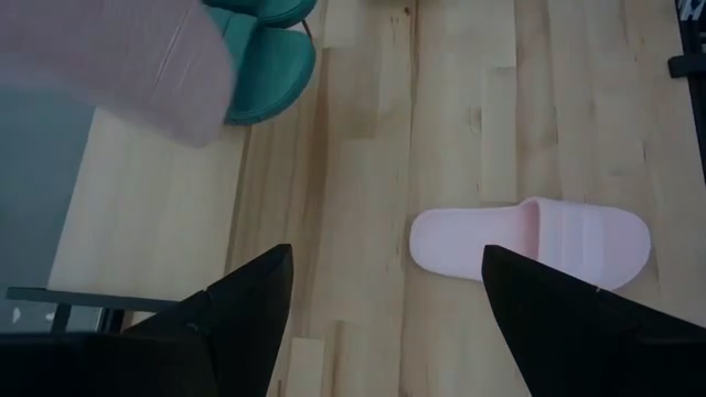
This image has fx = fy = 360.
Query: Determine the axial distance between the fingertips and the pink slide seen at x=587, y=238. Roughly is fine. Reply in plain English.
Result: The approach-axis offset between the TCP and the pink slide seen at x=587, y=238 is 9 inches.
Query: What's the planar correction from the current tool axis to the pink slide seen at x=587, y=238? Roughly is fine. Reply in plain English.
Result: To center the pink slide seen at x=587, y=238 on the tool axis, the gripper moves 9 inches to the right and 4 inches down.
